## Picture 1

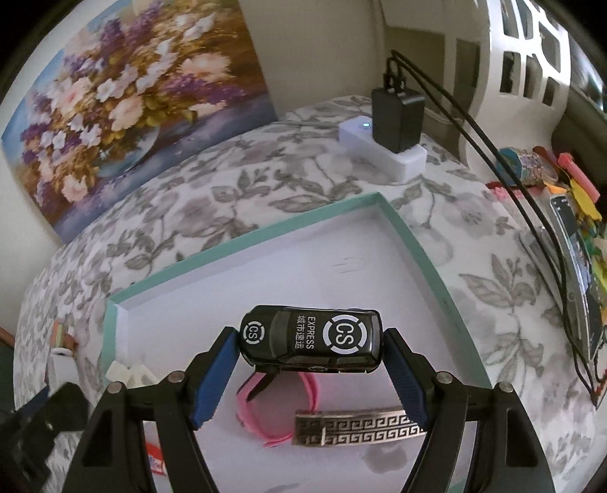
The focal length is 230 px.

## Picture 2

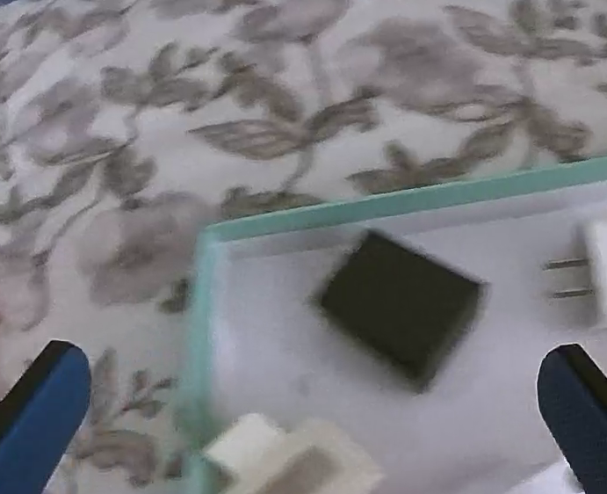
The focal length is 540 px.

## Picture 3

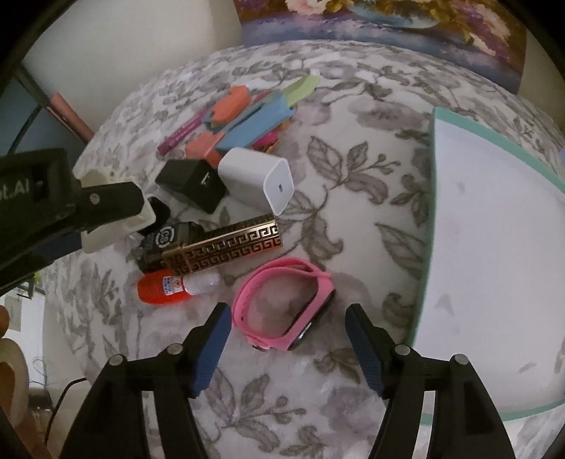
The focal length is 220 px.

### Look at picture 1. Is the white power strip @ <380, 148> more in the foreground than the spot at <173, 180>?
yes

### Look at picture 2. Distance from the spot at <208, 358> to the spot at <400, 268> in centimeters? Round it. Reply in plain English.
My estimate is 8 cm.

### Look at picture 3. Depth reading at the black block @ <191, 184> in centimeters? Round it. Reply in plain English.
Around 14 cm.

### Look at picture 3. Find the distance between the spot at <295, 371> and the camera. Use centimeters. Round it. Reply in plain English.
Approximately 12 cm.

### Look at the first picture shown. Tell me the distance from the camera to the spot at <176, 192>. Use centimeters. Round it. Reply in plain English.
29 cm from the camera.

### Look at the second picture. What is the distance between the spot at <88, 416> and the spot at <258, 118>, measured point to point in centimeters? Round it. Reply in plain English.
The distance is about 17 cm.

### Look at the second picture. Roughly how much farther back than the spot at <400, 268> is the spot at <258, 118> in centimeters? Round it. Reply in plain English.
Around 8 cm deeper.

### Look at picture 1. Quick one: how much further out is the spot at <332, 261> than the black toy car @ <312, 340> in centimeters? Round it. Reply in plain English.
Something like 9 cm.

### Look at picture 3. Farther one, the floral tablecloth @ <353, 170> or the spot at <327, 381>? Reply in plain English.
The floral tablecloth @ <353, 170> is more distant.

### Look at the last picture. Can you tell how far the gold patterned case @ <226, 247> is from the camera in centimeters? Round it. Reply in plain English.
About 13 cm.

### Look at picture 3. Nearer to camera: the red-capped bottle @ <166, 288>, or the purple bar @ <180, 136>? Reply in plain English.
The red-capped bottle is closest.

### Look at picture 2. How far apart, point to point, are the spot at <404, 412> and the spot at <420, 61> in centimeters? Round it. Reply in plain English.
Just about 18 cm.

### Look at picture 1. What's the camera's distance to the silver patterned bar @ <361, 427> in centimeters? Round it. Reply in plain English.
Looks like 10 cm.

